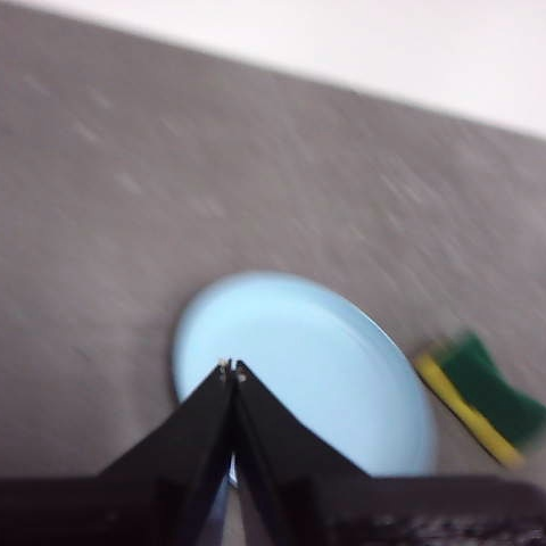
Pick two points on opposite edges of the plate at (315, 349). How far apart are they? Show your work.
Physical span ≈ 20.7 cm
Edges: (182, 316), (430, 412)
Span in the image = √((430 - 182)² + (412 - 316)²) = 266 px
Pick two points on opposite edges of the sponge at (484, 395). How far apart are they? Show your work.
Physical span ≈ 5.1 cm
Edges: (461, 419), (503, 378)
Span in the image = √((503 - 461)² + (419 - 378)²) = 59 px
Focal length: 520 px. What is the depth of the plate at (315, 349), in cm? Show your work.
Depth = focal length · physical span / span in the image = 520 · 20.7 / 266 = 40.5 cm
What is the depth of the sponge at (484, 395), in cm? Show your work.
Depth = focal length · physical span / span in the image = 520 · 5.1 / 59 = 44.9 cm
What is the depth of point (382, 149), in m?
0.73
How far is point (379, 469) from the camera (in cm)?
36.7
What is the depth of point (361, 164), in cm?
67.7
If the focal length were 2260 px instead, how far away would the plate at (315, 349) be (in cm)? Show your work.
Depth = focal length · physical span / span in the image = 2260 · 20.7 / 266 = 175.9 cm
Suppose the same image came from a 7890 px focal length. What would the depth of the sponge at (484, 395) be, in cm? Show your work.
Depth = focal length · physical span / span in the image = 7890 · 5.1 / 59 = 682.0 cm
